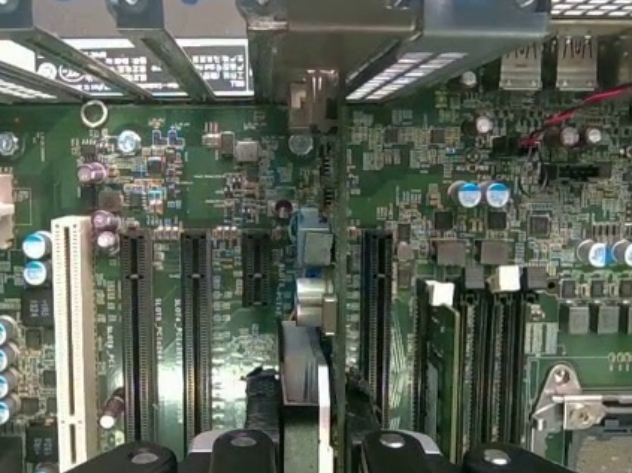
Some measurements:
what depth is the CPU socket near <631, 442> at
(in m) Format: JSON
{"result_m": 0.221}
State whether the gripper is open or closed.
The gripper looks to be partly open, with its two dark fingers on either side of an upright card.
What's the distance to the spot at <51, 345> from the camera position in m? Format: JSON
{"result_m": 0.199}
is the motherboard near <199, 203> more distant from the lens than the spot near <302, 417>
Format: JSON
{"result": true}
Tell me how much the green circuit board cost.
I can't tell what the circuit board cost from a photo.
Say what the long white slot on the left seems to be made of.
It seems to be made of plastic, with metal contacts inside.
